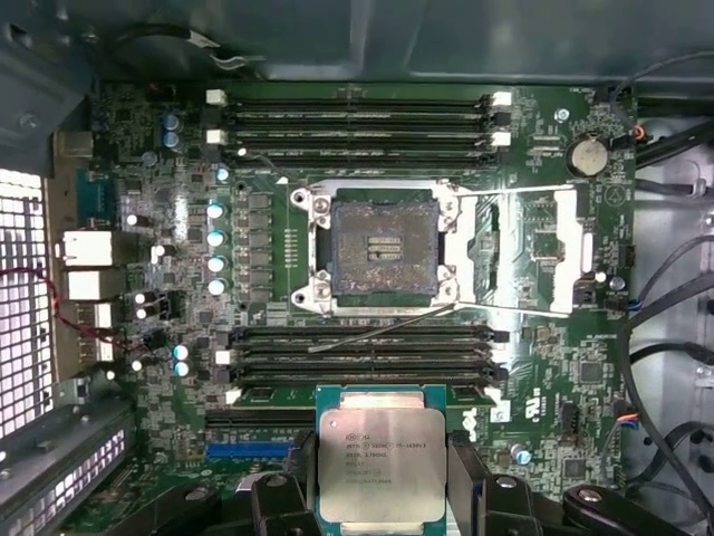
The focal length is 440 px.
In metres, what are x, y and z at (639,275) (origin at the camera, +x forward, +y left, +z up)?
(0.269, -0.174, -0.001)

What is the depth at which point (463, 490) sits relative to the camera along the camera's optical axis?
0.12 meters

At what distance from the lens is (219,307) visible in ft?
0.82

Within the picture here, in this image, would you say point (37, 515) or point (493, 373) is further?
point (493, 373)

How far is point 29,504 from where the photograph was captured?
0.547 feet

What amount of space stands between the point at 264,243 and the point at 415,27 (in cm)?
12.8

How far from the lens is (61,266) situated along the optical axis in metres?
0.22

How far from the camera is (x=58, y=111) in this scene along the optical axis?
184 mm

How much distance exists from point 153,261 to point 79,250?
0.04m

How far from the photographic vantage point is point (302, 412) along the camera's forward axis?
0.25m

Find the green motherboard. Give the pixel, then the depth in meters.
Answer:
[558,370], 0.257 meters

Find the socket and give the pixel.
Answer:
[374,251]

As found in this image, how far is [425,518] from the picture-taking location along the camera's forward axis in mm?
148

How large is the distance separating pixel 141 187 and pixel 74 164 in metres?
0.03

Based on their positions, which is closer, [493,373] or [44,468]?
[44,468]

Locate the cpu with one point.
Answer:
(382, 462)

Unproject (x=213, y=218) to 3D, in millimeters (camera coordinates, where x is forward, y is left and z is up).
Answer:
(238, 76, 30)

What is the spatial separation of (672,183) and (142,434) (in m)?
0.35

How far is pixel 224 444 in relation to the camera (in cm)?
25.3
